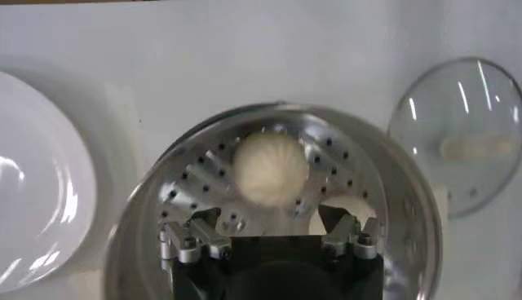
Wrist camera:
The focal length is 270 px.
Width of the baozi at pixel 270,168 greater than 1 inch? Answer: yes
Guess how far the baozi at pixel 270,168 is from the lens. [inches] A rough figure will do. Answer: 9 inches
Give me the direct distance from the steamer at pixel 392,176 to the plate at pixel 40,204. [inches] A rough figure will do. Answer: 18 inches
